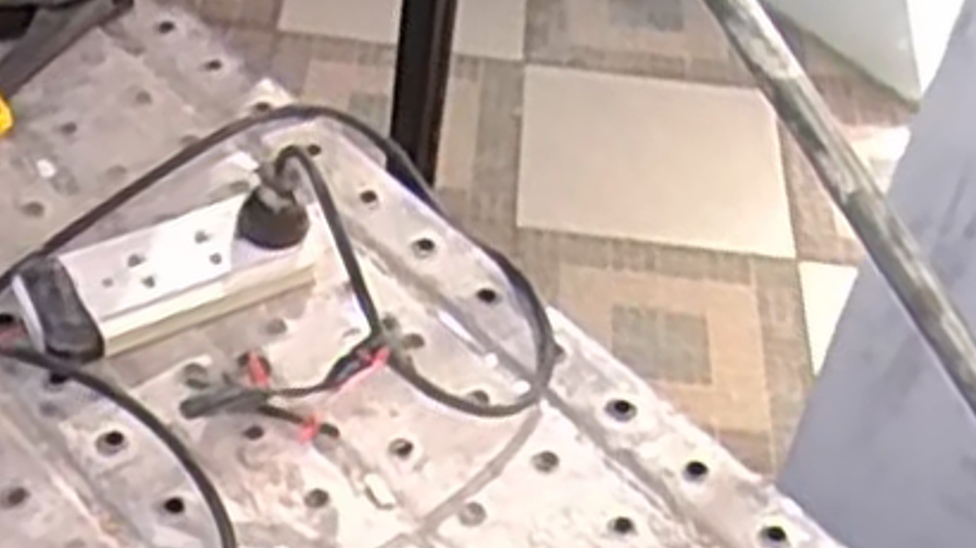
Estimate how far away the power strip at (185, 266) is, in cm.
80.7
